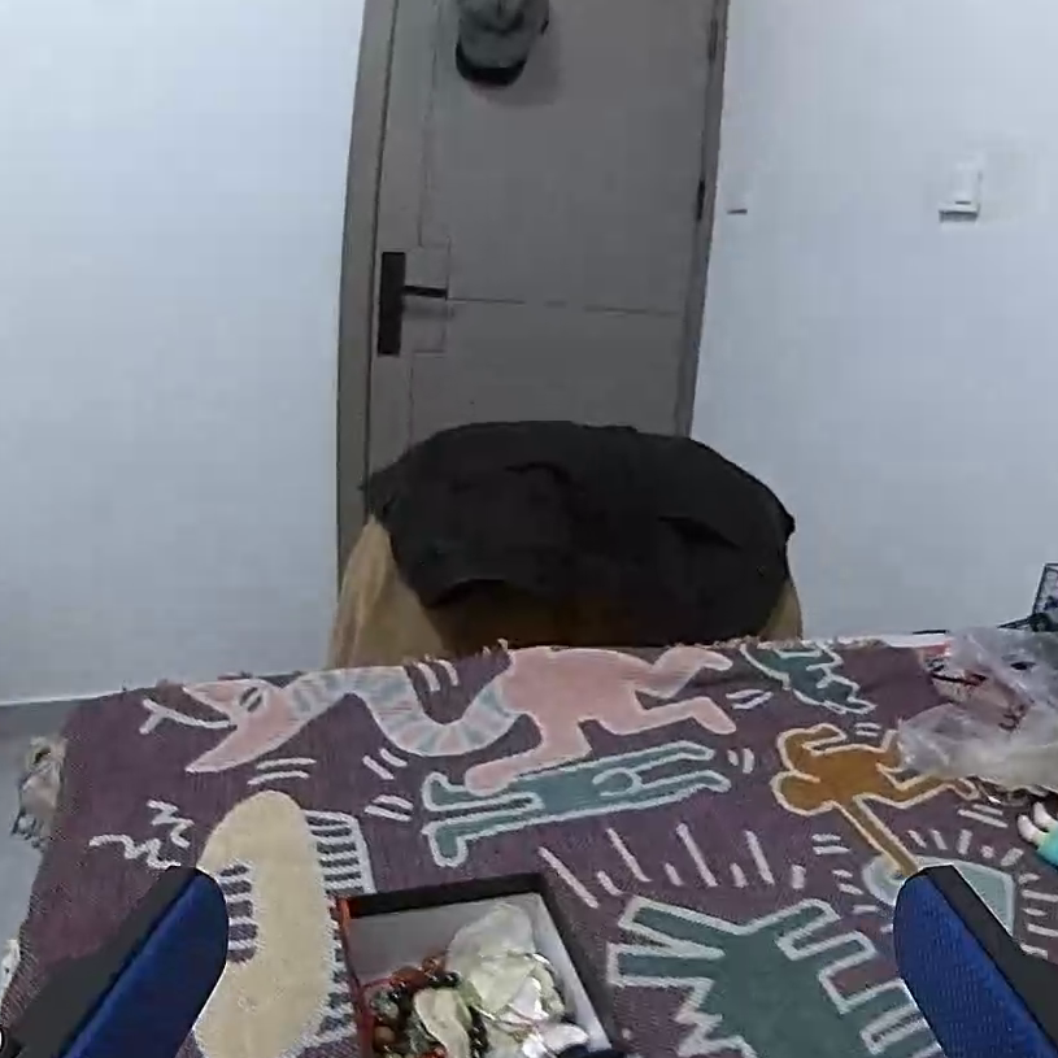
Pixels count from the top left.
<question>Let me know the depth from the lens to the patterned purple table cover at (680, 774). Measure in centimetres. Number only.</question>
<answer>57.4</answer>
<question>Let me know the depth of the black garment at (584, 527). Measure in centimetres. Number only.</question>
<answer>87.2</answer>
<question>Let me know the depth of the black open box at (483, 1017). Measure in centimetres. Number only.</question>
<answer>32.7</answer>
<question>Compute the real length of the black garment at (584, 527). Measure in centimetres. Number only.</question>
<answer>47.8</answer>
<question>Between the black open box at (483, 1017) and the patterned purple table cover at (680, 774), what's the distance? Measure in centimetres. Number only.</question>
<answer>28.4</answer>
